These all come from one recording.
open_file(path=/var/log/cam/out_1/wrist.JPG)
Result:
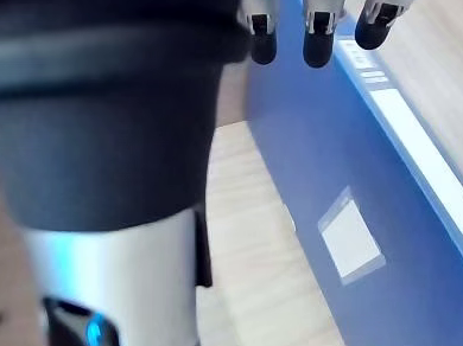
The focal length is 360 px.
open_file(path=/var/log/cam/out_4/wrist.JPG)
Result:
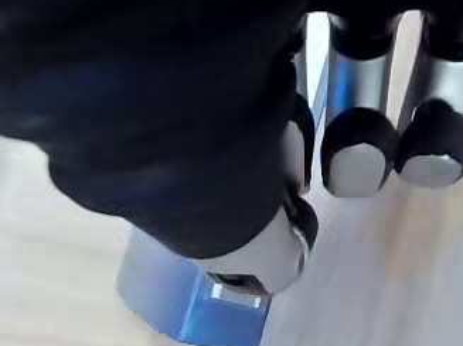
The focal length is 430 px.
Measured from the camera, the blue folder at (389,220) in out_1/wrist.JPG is 23 cm away.
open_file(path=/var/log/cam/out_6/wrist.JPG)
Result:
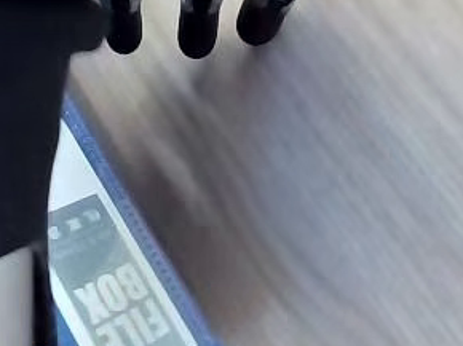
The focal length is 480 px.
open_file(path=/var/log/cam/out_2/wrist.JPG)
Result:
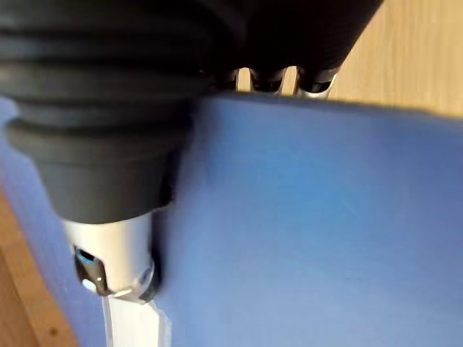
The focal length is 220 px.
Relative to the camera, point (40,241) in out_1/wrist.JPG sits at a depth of 6 cm.
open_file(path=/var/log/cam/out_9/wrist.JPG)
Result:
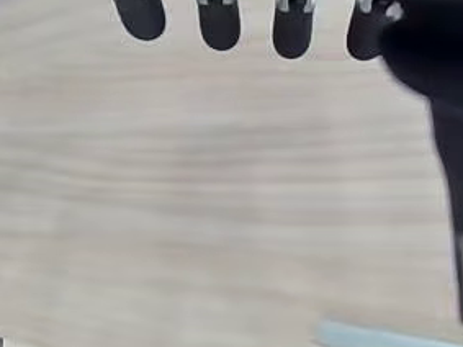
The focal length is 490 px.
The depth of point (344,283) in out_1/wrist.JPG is 34 cm.
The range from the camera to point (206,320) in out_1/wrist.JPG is 40 cm.
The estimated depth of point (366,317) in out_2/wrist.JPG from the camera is 6 cm.
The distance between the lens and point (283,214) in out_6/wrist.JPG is 18 cm.
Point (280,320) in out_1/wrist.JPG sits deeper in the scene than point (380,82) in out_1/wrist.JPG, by 18 cm.
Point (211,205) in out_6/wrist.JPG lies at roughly 19 cm from the camera.
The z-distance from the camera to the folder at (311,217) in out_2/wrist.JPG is 7 cm.
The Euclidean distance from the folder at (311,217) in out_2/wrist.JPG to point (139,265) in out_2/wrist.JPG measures 7 cm.
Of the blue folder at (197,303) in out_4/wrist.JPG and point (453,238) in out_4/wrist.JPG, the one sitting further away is the blue folder at (197,303) in out_4/wrist.JPG.
